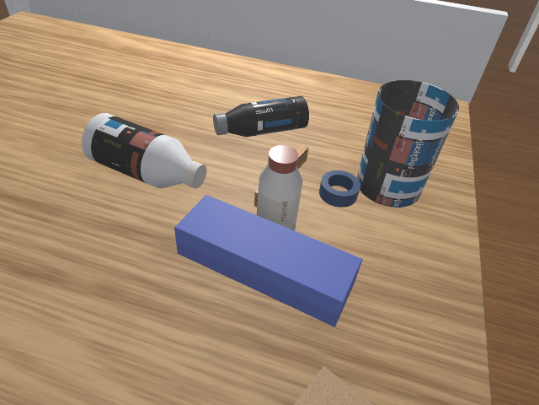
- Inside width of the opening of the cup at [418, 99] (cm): 8.7 centimeters
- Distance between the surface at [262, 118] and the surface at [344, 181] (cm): 14.8 centimeters
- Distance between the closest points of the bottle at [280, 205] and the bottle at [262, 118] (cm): 14.2 centimeters
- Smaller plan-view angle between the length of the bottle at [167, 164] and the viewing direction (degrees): 67°
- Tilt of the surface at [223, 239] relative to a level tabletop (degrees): 0°
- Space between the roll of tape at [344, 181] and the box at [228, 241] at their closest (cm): 10.0 centimeters
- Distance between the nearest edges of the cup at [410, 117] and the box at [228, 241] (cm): 13.3 centimeters
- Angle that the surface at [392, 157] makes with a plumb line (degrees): 1°
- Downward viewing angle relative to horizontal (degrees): 43°
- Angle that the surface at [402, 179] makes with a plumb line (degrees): 1°
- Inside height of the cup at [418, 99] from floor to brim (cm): 12.4 centimeters
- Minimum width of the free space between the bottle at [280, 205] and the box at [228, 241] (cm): 0.9 centimeters
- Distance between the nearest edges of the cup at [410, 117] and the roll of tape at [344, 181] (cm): 0.6 centimeters
